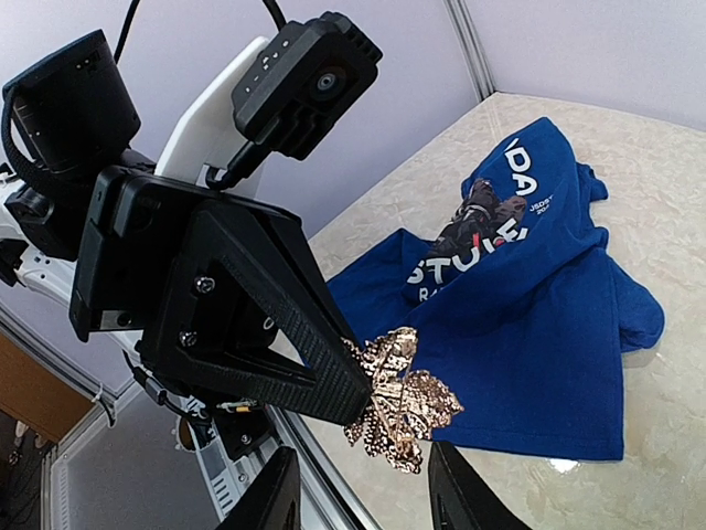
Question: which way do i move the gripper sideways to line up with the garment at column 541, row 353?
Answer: right

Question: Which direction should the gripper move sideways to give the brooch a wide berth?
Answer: left

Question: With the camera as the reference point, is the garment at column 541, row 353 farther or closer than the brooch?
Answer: farther

